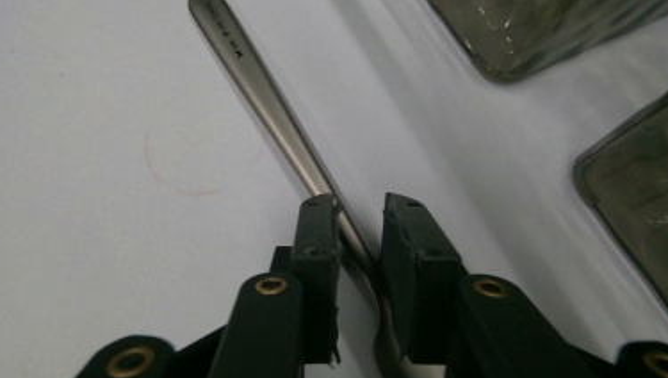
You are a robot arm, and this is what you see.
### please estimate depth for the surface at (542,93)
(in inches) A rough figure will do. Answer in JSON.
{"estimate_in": 5}

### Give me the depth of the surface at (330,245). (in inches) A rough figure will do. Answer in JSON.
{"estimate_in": 3}

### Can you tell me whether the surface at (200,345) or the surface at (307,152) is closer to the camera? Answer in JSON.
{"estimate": "surface at (200,345)"}

